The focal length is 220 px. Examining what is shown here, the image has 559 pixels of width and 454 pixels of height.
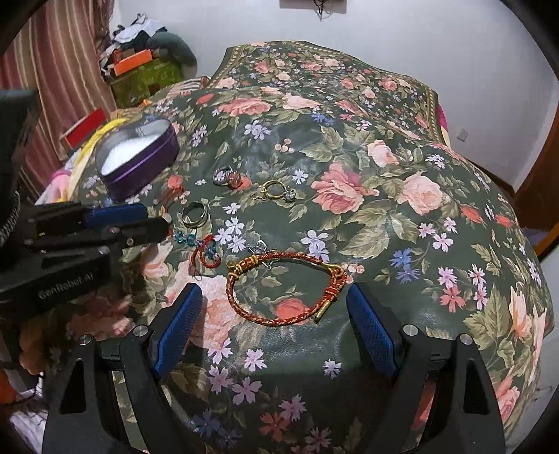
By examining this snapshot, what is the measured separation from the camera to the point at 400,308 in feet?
0.283

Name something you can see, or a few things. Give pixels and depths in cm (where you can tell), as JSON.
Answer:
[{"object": "red-gold braided bracelet", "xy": [283, 286]}, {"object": "bedspread", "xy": [367, 195], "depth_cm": 15.7}]

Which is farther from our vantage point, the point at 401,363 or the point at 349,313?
the point at 349,313

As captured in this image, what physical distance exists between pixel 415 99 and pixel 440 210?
644 millimetres

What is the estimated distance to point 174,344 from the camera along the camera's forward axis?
7.2 cm

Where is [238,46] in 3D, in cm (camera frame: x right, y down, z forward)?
(-11.2, -60.2, 50.8)

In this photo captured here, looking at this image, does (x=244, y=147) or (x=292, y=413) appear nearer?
(x=292, y=413)

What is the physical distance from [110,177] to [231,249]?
0.134 m

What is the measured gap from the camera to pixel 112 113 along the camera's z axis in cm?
70.6

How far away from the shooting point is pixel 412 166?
0.167 meters

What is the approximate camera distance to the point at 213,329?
11.2cm

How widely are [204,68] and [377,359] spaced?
1875 mm

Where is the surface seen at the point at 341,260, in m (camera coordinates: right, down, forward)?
(0.042, 0.018, 0.127)

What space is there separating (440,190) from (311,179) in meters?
0.111

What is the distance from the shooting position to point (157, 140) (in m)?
0.173

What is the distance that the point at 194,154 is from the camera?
21.0 cm

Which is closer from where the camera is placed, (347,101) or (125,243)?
(125,243)

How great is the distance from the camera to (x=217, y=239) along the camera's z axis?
0.150m
